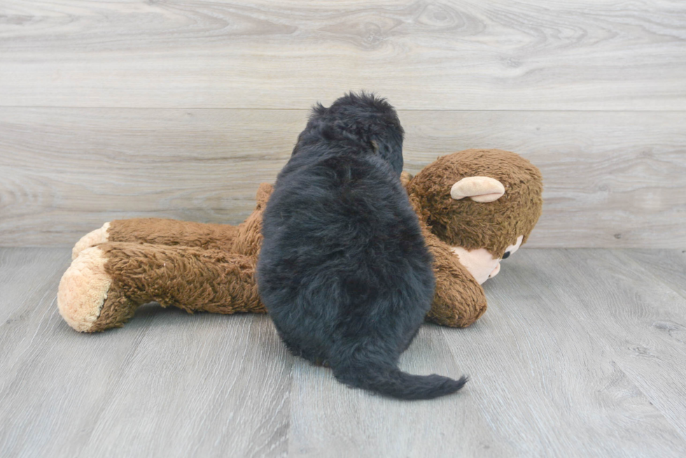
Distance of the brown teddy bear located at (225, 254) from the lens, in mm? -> Its depth is about 1010 millimetres.
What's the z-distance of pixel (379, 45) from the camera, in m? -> Roughly 1.175 metres from the viewpoint.
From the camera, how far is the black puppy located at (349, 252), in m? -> 0.862 metres.
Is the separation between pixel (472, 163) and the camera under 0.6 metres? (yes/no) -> no
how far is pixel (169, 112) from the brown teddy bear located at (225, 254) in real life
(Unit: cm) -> They're about 29.1 centimetres apart.
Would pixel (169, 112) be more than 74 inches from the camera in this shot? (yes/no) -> no
